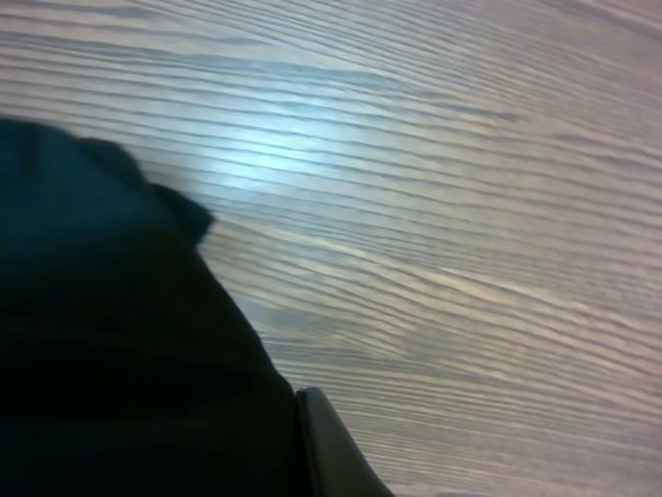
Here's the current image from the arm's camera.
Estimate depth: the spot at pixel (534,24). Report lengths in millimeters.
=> Close to 327 mm.
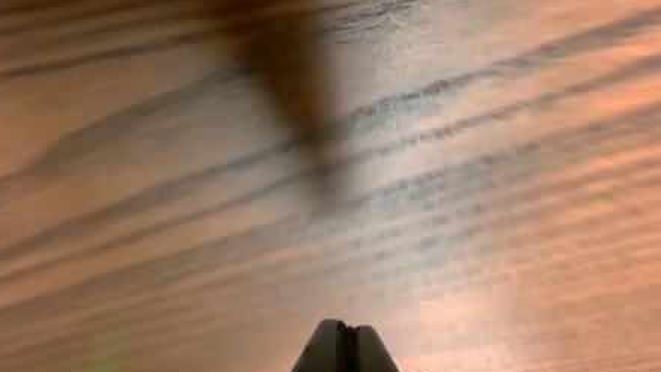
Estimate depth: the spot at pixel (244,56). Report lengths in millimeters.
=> Close to 77 mm.
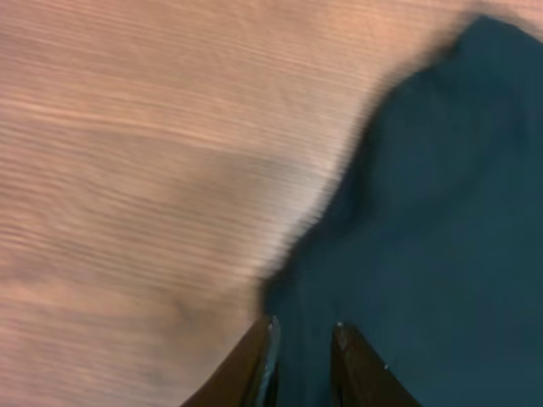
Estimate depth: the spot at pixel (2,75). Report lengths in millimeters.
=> Close to 215 mm.
